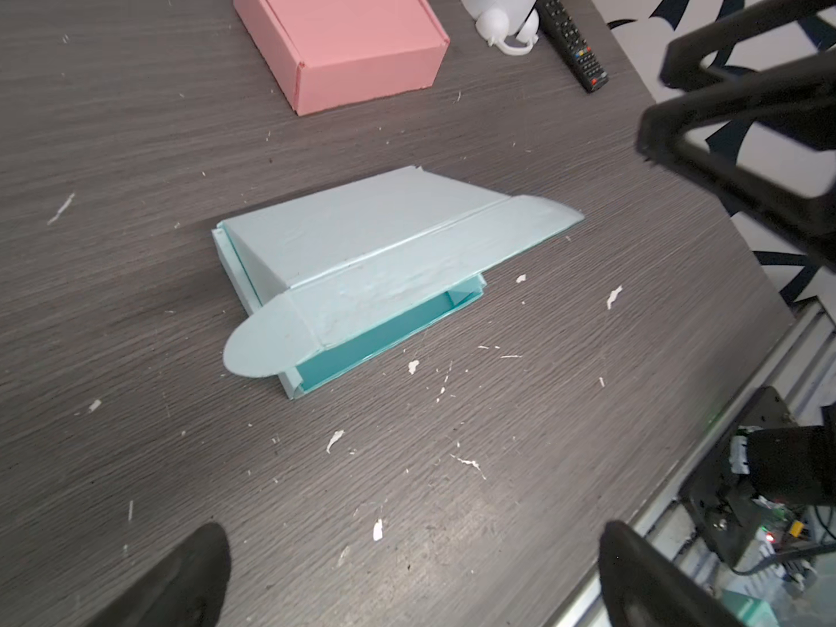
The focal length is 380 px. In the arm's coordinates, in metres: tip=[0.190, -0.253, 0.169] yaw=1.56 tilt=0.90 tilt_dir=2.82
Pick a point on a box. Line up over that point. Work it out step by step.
Box: pixel (357, 262)
Spot straight below the gripper: (311, 513)
Gap right in the picture ~ -0.005 m (measured in the arm's xy plane; from this camera angle, the point appears right of the landing spot)
Gap up in the picture ~ 0.101 m
Picture right, in the arm's axes = (cos(yaw), sin(yaw)) = (cos(1.56), sin(1.56)) = (0.011, 1.000)
Picture up, in the arm's axes = (-sin(yaw), cos(yaw)) = (-1.000, 0.011)
Move = gap right * picture right + gap up * picture up = -0.005 * (0.011, 1.000) + 0.101 * (-1.000, 0.011) = (-0.101, -0.004) m
Goal = tip + move = (0.190, -0.253) + (-0.101, -0.004) = (0.089, -0.257) m
Length of the move = sqrt((-0.101)**2 + (-0.004)**2) = 0.101 m
Lined up before the move (within 0.02 m)? 0.101 >= 0.02, so no
